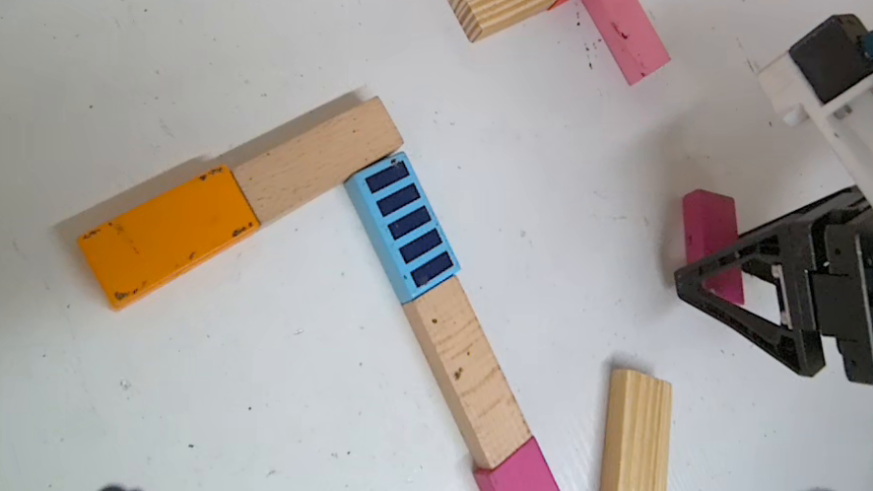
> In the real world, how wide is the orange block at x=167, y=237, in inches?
1.1 in
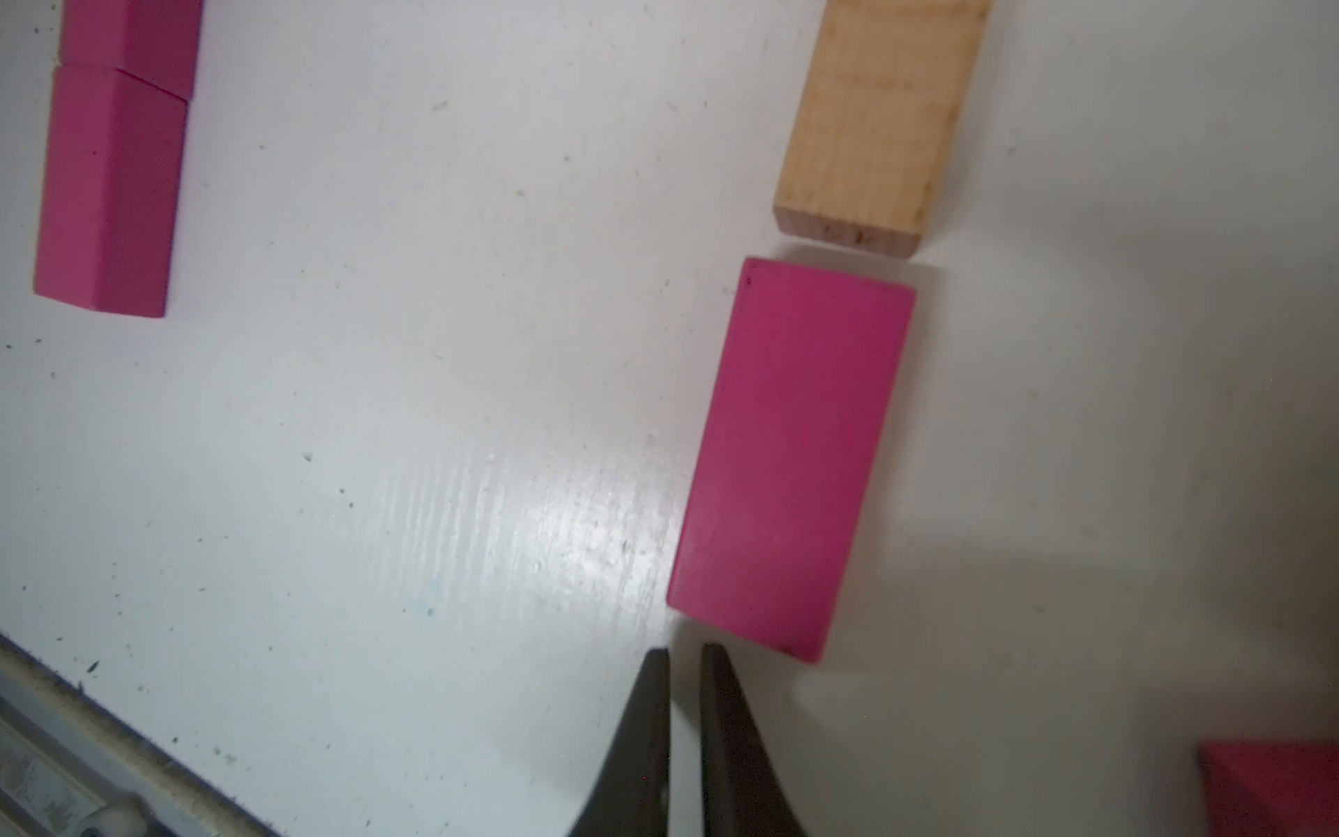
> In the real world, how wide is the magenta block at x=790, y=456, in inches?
1.1 in
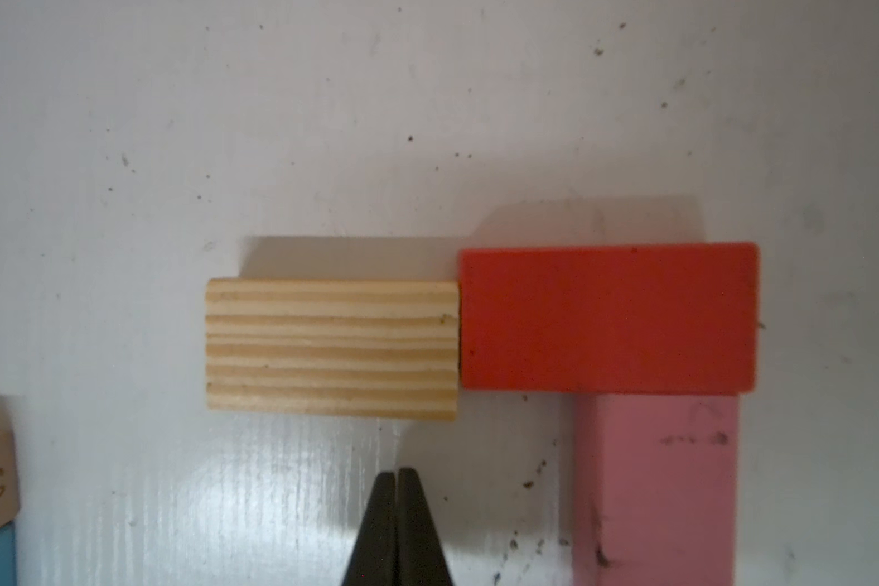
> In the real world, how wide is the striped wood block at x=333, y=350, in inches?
1.2 in
